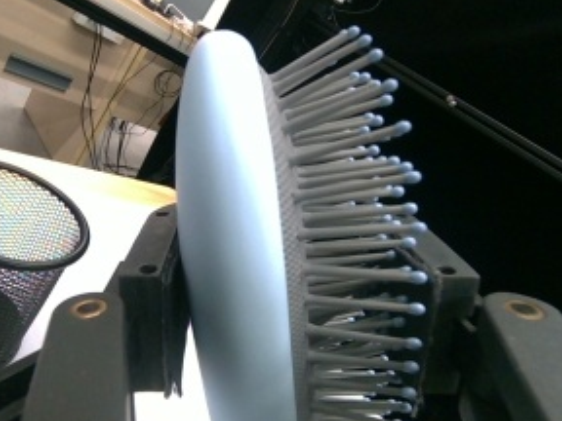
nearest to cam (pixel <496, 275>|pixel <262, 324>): Pixel <262, 324>
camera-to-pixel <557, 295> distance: 98.3 cm
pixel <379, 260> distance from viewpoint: 9.0 cm
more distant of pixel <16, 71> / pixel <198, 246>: Pixel <16, 71>
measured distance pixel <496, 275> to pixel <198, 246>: 112.1 cm
